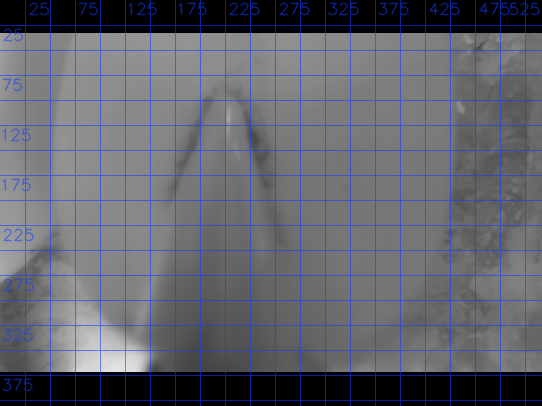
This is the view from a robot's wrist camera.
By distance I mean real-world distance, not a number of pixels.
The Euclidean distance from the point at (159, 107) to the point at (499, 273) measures 9.6 cm.
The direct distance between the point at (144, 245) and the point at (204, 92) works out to 2.6 cm.
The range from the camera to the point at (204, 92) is 6.8 cm.
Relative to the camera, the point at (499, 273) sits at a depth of 11.9 cm.
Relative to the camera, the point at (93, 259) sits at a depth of 7.6 cm.
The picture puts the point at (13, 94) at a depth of 9.1 cm.
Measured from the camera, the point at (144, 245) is 7.2 cm away.
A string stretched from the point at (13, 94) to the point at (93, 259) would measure 4.6 cm.
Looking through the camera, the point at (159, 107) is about 7.0 cm away.
